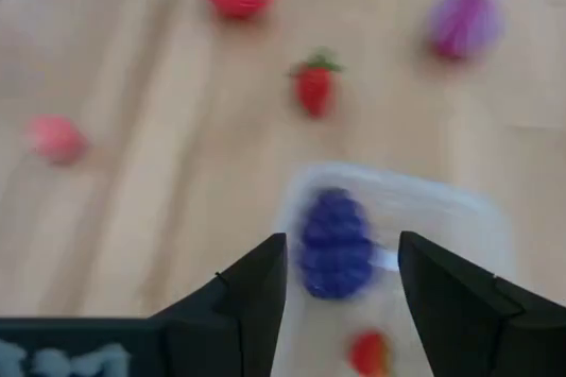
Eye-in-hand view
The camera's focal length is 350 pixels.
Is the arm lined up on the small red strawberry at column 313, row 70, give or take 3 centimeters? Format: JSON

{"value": false}

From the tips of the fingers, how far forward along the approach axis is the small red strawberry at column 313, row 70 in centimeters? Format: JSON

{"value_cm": 16.2}

